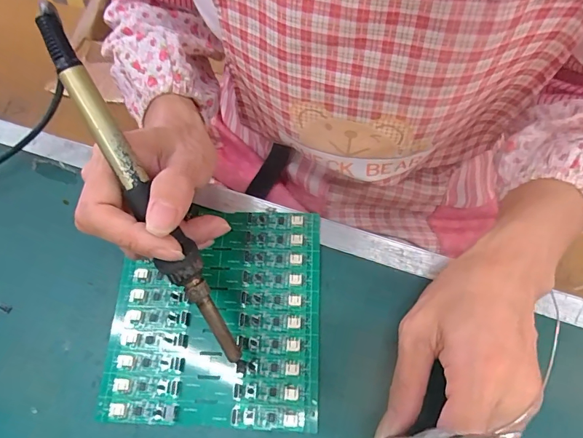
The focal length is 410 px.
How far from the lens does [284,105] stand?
29.8cm

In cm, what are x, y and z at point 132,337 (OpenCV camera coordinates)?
(-10.3, 7.6, 26.6)

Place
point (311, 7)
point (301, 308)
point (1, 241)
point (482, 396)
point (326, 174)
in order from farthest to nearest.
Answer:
point (326, 174) → point (1, 241) → point (301, 308) → point (311, 7) → point (482, 396)

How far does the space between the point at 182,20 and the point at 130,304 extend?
0.238 meters

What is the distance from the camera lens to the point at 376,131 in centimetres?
29.3

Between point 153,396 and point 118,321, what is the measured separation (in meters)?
0.053

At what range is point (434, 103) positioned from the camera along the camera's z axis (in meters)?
0.263

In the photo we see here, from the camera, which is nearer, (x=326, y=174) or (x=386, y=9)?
(x=386, y=9)

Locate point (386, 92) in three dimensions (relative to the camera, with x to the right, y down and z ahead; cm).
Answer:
(6.0, -8.0, 26.3)

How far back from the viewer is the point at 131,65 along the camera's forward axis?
0.987 ft

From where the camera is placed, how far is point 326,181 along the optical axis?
0.418 m

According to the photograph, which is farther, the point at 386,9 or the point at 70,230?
the point at 70,230

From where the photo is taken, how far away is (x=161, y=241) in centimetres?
19.6

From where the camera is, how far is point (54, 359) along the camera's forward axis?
26.5 centimetres

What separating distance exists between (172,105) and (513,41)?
0.215m

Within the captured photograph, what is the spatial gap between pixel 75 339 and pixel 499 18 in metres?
0.314

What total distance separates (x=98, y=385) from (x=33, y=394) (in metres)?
0.040

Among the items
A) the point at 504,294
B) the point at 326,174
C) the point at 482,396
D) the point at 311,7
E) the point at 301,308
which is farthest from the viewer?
the point at 326,174

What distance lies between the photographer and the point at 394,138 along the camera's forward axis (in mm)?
295

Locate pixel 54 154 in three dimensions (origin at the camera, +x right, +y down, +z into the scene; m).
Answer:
(-0.186, -0.051, 0.323)

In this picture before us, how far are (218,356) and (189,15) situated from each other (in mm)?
279

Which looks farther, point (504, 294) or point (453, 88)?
point (453, 88)

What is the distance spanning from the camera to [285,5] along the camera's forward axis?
9.52 inches
